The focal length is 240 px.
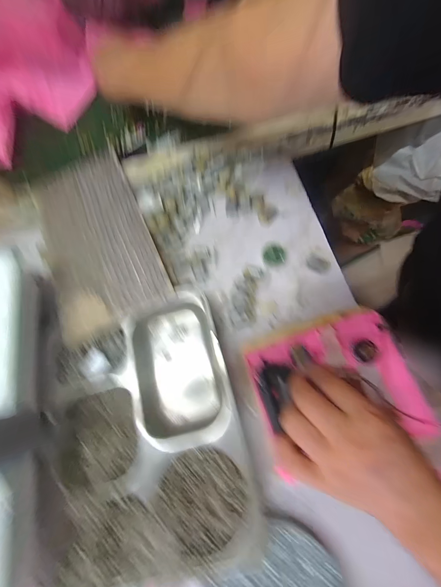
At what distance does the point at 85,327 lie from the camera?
11.58 inches

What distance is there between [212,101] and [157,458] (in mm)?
401

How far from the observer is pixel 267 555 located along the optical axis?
0.241m

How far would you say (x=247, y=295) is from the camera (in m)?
0.329

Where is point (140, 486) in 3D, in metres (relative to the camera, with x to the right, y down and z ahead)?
(-0.084, 0.203, 0.249)

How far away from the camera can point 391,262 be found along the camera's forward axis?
1.303 ft

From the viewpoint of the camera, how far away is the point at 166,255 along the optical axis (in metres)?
0.351

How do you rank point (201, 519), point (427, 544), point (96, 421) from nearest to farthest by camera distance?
point (427, 544)
point (201, 519)
point (96, 421)

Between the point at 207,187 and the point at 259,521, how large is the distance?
16.70 inches

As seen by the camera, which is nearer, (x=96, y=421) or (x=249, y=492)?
(x=249, y=492)

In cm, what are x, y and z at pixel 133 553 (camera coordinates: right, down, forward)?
(-8.3, 24.9, 22.7)

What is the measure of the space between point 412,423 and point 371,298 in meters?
0.200

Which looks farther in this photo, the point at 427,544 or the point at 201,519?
the point at 201,519

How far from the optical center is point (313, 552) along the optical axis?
0.241 meters

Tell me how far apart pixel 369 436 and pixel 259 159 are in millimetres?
397

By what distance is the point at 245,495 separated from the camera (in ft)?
0.784

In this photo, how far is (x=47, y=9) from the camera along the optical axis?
18.30 inches

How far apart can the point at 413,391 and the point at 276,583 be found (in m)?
0.243

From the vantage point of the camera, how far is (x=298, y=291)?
1.090 feet

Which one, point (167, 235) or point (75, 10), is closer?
point (167, 235)

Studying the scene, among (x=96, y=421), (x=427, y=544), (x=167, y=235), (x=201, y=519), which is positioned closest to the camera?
(x=427, y=544)

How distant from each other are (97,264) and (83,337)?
0.098 meters

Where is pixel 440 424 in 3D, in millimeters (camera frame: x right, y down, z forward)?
(221, 131, 238)
